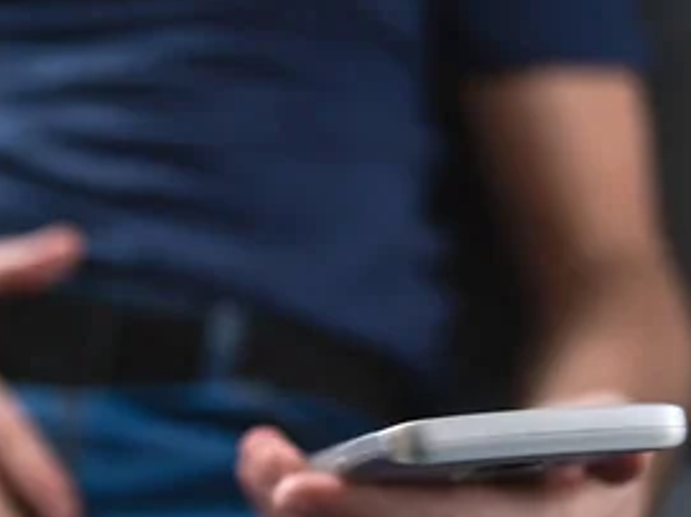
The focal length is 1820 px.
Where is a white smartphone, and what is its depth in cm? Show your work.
Pixel: (506, 444)
Edges: (312, 464), (684, 424)
Span in the image = √((684 − 312)² + (464 − 424)²) = 374 px
Physical span ≈ 11.6 cm
Distance from the camera = focal length × physical span / span in the image = 1820 × 11.6 / 374 = 56.4 cm
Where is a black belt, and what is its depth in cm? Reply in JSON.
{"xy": [184, 350], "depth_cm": 82.4}
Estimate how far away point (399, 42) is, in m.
0.879
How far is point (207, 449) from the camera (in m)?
0.802
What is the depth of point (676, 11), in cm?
95.5
